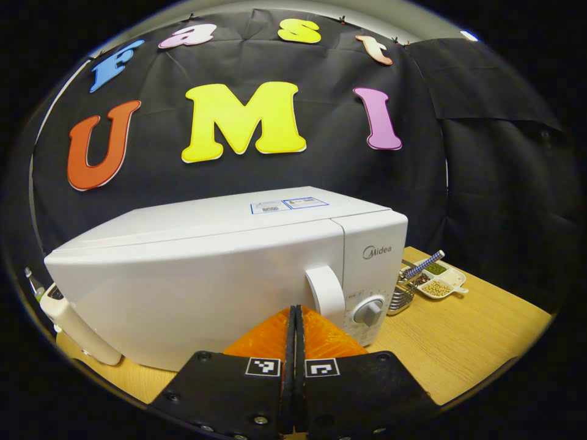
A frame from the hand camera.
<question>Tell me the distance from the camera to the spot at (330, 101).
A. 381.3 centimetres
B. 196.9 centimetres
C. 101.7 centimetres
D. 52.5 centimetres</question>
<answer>D</answer>
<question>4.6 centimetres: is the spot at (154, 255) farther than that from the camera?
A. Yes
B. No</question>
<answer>A</answer>
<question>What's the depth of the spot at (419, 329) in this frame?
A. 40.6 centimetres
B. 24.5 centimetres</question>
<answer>B</answer>
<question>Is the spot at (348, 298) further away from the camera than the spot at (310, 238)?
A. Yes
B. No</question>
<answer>A</answer>
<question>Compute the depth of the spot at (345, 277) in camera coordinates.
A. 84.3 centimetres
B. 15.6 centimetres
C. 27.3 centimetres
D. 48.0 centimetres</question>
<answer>B</answer>
